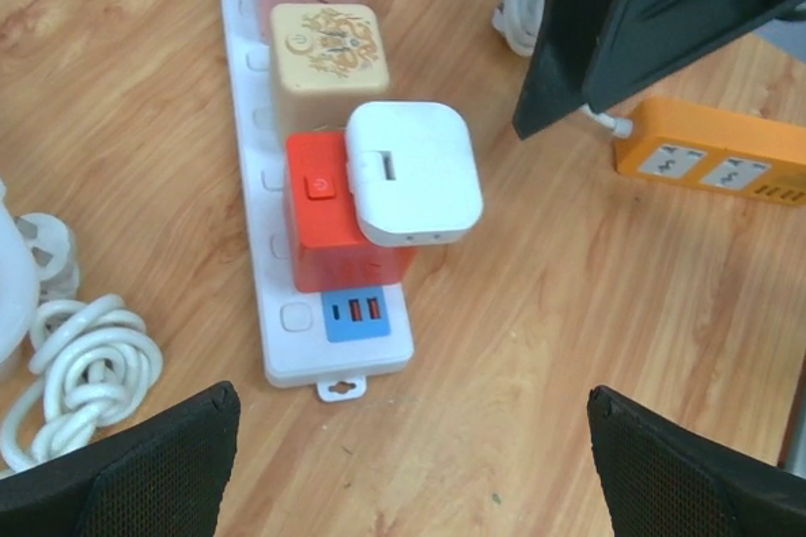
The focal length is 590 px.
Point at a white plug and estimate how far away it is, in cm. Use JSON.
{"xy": [416, 188], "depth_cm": 25.8}
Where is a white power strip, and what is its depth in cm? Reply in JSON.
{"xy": [303, 358], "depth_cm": 30.2}
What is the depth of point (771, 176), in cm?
41.0
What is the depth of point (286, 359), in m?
0.300
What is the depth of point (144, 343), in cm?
29.1
